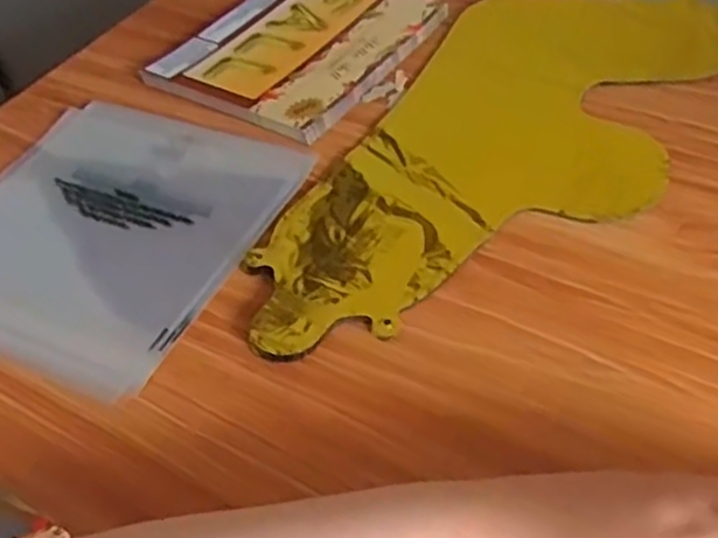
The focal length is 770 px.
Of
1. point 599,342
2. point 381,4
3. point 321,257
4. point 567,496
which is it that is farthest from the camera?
point 381,4

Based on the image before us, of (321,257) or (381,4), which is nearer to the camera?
(321,257)

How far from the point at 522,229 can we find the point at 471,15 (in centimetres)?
22.9

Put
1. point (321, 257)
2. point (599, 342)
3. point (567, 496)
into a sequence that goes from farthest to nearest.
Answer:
point (321, 257), point (599, 342), point (567, 496)

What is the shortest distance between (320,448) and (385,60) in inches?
12.13

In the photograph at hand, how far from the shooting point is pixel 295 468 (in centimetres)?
39.6

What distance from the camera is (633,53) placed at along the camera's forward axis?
1.825 ft

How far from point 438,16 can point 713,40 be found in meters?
0.206

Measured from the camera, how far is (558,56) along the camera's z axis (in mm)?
562

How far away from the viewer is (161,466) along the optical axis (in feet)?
1.311

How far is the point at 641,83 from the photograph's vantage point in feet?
1.763

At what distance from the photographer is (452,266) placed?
0.439 meters

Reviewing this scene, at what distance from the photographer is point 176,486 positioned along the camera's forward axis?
39.8cm

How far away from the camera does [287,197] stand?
49.3cm

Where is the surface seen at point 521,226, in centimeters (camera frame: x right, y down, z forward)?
(9.8, -2.5, 46.2)

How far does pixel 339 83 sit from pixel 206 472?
11.54 inches

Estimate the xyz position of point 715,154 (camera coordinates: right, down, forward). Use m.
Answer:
(0.222, -0.071, 0.475)

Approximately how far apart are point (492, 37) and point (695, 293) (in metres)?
0.270

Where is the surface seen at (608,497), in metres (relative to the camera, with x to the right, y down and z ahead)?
(0.093, 0.085, 0.288)

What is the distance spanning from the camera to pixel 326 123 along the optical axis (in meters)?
0.534

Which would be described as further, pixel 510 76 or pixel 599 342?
pixel 510 76

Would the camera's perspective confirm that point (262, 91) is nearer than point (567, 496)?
No

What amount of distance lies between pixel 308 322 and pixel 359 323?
2.7 centimetres
